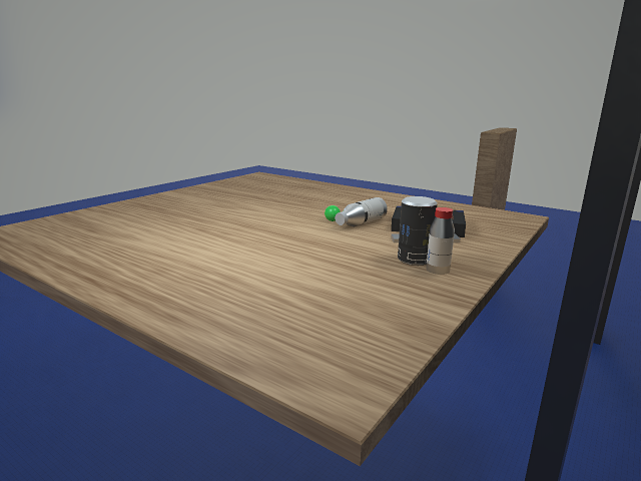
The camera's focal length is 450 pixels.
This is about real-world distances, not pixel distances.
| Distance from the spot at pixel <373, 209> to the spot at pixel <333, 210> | 10 centimetres |
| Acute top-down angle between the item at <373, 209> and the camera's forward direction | 44 deg |
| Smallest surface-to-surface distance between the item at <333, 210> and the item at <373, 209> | 2 centimetres |
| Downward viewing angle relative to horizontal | 19 deg |
